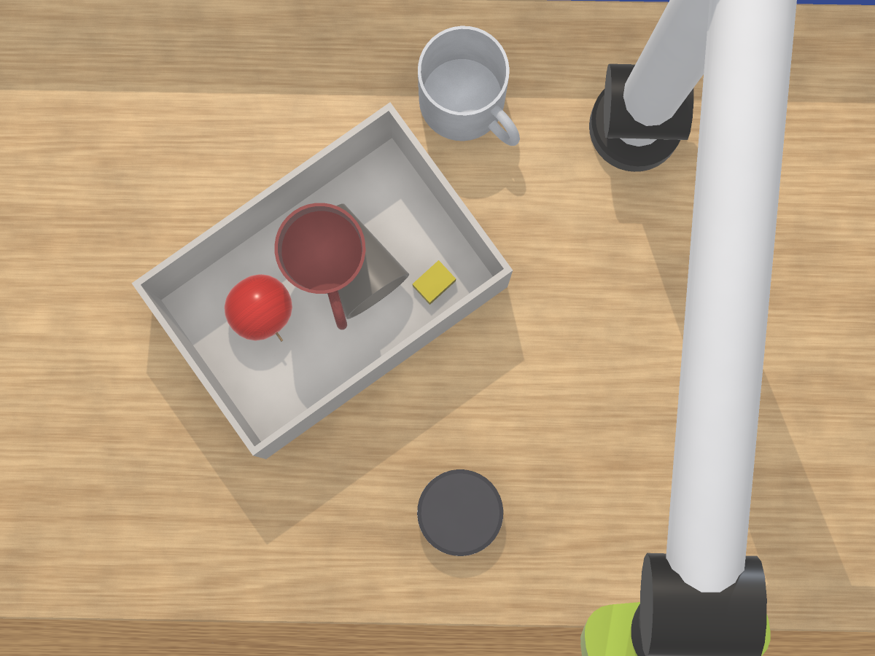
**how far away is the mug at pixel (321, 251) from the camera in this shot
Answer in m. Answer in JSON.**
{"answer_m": 1.60}

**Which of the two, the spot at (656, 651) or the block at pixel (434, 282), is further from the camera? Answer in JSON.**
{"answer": "block at pixel (434, 282)"}

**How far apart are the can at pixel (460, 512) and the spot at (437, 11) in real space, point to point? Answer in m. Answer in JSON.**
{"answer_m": 0.52}

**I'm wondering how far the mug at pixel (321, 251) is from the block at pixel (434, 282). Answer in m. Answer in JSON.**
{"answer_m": 0.13}

